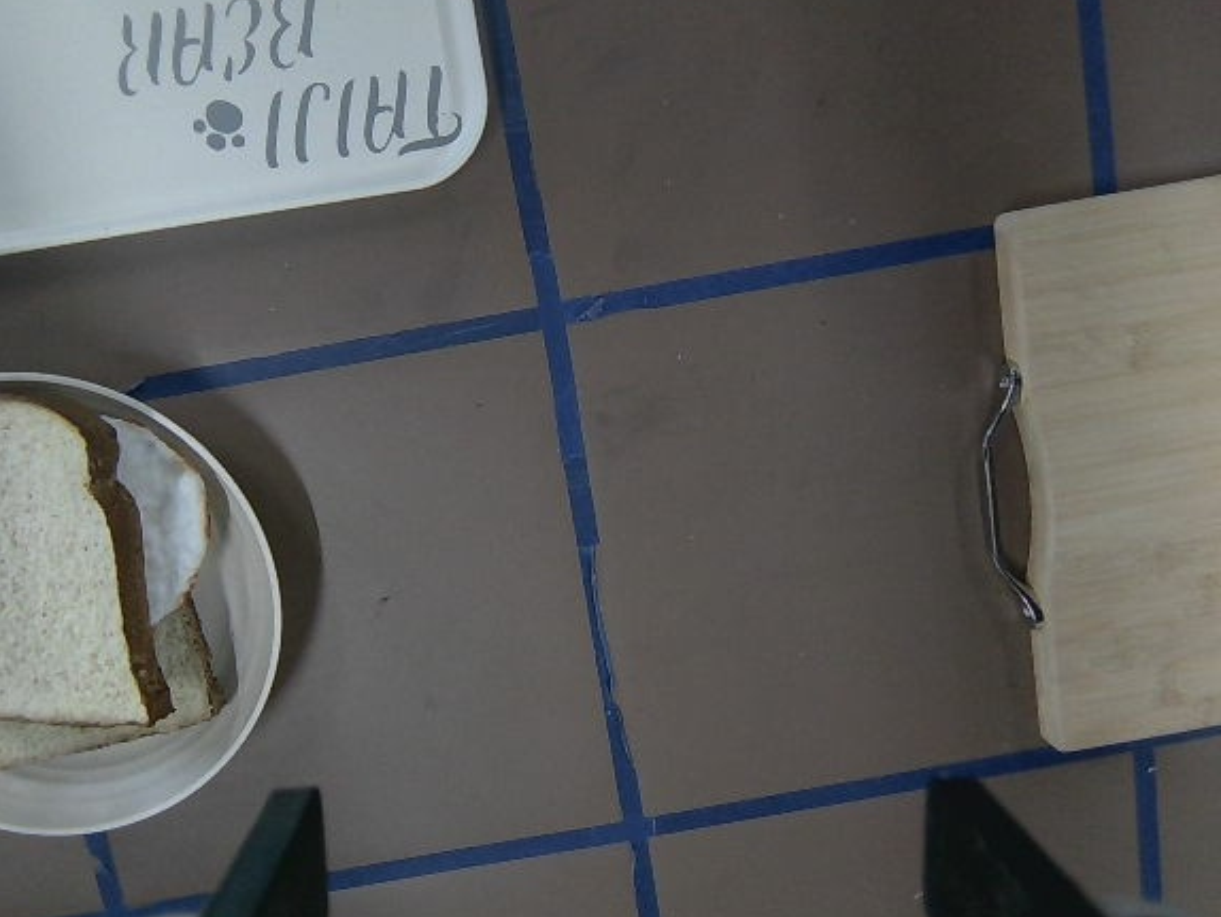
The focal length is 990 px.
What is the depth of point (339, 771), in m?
0.450
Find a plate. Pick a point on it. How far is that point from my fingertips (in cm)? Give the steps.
Where the fingertips would meet: pixel (617, 805), depth ≈ 16.0 cm
Plate: pixel (107, 788), depth ≈ 43.4 cm
Ahead = object depth − fingertip depth = 43.4 − 16.0 = 27.4 cm
Right of the fingertips ≈ -20.4 cm
Down from the fingertips ≈ 9.1 cm
Straight-line distance = √(ahead² + right² + down²) = √(27.4² + (-20.4)² + 9.1²) = 35.4 cm
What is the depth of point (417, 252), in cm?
41.2
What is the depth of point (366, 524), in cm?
43.1
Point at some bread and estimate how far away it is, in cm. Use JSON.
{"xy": [18, 522], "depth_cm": 38.6}
